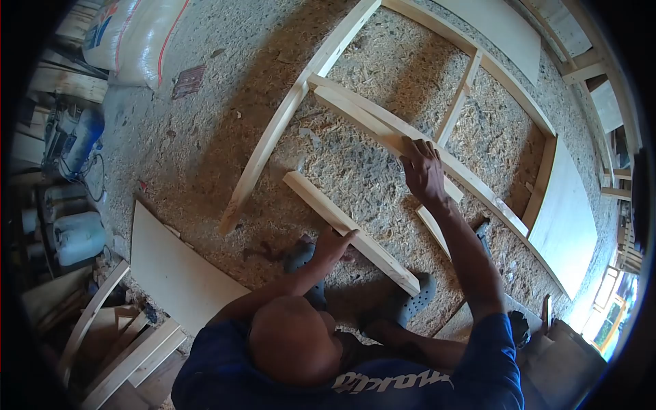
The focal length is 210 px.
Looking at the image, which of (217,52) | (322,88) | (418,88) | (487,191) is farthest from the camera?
(217,52)

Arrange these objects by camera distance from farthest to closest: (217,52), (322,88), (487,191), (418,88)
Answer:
(217,52) → (418,88) → (487,191) → (322,88)

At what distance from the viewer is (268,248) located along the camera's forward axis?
0.62 metres

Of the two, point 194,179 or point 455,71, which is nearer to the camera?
point 455,71

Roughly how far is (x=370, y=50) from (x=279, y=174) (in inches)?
19.64

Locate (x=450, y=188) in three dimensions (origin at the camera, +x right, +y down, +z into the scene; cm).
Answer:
(28.6, -3.2, 43.1)

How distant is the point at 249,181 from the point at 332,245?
0.923ft

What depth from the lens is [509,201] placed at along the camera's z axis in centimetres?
54.0

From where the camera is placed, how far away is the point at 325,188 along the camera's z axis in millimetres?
590

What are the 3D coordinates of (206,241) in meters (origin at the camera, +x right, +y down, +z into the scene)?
(-0.447, 0.145, 0.666)

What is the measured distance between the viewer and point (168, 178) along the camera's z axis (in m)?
0.66

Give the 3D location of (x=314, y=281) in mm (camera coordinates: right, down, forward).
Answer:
(-28, 169, 422)

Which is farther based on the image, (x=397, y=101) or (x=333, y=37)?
(x=397, y=101)

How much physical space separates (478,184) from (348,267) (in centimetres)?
45.2

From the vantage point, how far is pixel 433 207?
379 millimetres

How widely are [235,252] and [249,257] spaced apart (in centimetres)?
5.5

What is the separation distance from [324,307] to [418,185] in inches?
16.37

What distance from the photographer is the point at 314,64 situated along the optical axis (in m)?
0.47

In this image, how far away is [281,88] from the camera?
0.58m

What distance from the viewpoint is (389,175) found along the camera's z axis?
22.31 inches

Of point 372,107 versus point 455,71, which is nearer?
point 372,107

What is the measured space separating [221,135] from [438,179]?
651mm

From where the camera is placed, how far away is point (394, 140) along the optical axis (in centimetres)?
43.7
